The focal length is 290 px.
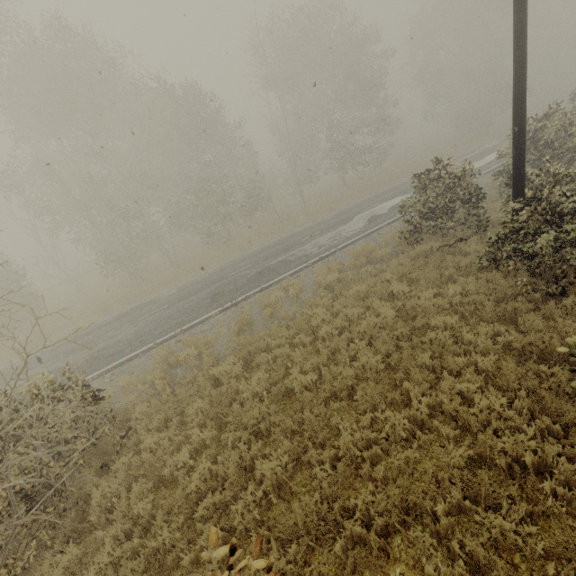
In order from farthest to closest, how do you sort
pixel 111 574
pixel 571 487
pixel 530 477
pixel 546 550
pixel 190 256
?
pixel 190 256
pixel 111 574
pixel 530 477
pixel 571 487
pixel 546 550

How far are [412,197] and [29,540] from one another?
13454 millimetres

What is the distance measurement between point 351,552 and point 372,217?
1619 cm

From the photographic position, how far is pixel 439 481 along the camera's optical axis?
437cm

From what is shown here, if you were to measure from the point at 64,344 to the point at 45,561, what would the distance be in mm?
12945

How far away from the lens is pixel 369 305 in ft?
29.4

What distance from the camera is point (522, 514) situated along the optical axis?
3512 millimetres

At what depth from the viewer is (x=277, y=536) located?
4422mm

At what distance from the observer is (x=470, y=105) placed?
33.0m

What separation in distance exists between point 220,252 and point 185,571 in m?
19.4

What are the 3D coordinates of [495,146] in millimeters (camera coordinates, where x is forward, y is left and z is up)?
(24641, -17749, 12128)

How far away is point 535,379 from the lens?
500 cm

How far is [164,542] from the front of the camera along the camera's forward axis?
15.8 ft

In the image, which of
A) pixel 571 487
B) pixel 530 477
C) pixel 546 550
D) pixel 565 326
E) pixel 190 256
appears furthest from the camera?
pixel 190 256

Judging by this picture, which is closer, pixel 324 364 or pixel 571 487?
pixel 571 487

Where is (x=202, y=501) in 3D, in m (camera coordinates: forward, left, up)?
(5.32, 1.57, -3.95)

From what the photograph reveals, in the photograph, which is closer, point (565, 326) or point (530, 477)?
point (530, 477)

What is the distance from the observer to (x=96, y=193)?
67.4 ft

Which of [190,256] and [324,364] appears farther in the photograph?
[190,256]

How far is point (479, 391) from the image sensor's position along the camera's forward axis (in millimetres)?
5469

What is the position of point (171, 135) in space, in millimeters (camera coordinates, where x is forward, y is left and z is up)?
(21734, 8796, 11512)

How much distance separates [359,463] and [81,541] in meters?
5.41

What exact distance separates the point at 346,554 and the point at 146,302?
53.2 ft
